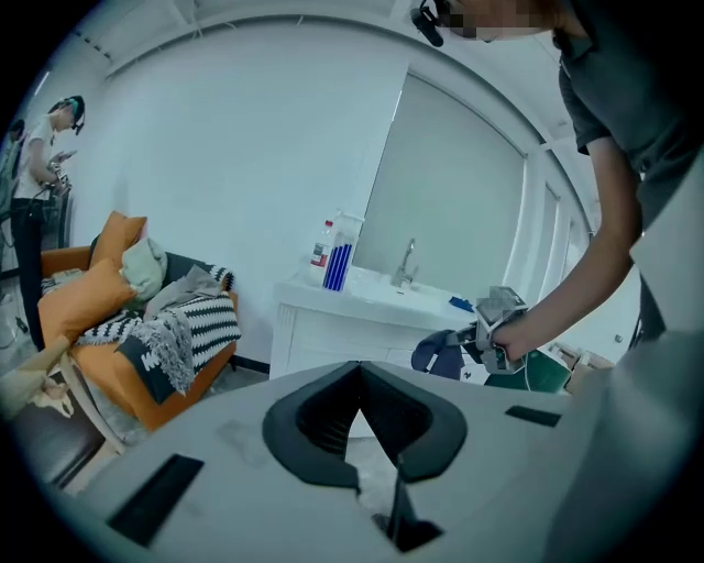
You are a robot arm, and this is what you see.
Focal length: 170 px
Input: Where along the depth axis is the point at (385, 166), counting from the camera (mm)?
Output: 953
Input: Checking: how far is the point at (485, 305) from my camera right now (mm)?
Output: 270
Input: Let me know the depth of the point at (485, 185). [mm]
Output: 1087
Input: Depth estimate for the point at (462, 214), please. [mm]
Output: 1105
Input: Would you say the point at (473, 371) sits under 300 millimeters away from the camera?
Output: no
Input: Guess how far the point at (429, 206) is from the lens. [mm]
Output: 1050
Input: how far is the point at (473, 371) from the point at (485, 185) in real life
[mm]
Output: 1441
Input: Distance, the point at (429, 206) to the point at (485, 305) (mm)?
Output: 1003
